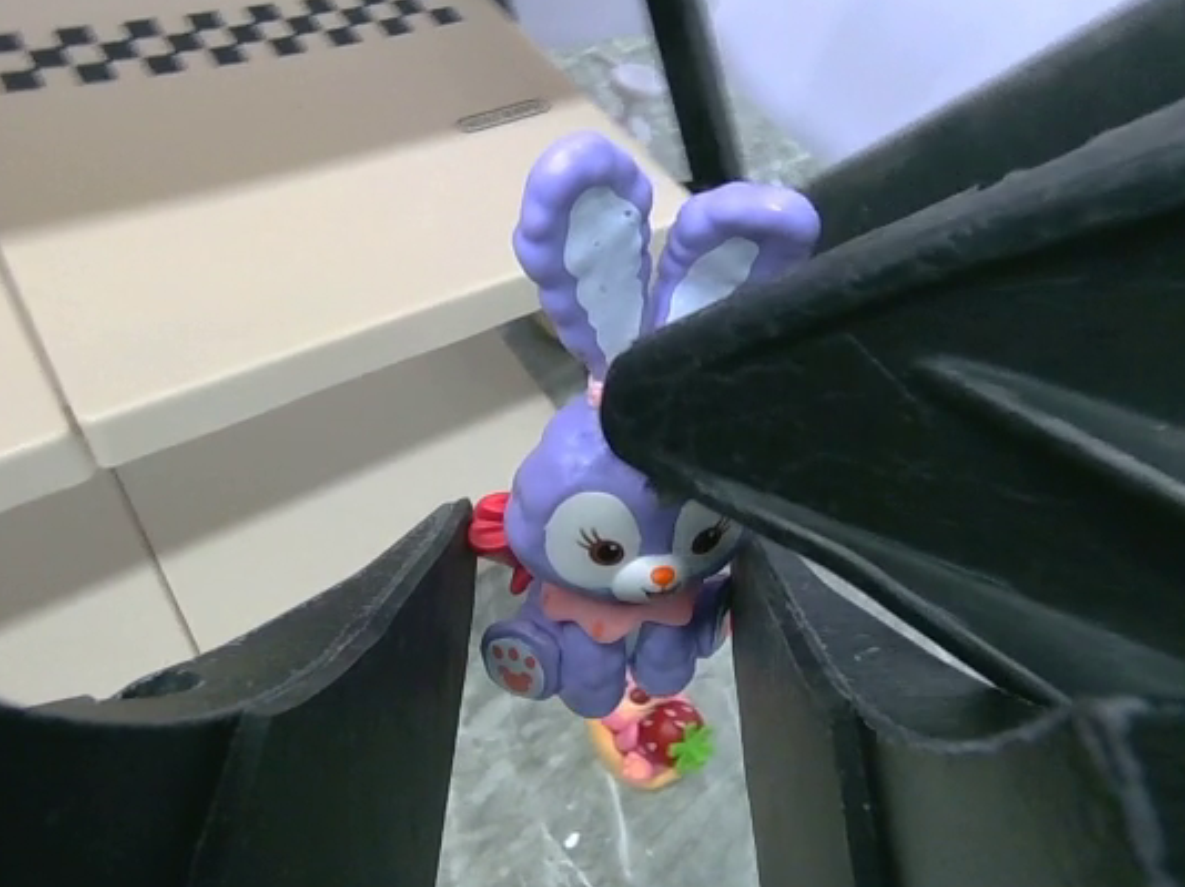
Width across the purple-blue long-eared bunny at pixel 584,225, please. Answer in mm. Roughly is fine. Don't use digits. Sixteen millimetres.
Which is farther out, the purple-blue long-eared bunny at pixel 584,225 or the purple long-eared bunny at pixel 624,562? The purple long-eared bunny.
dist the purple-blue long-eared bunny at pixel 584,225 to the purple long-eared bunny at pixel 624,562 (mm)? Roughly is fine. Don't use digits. Forty-six millimetres.
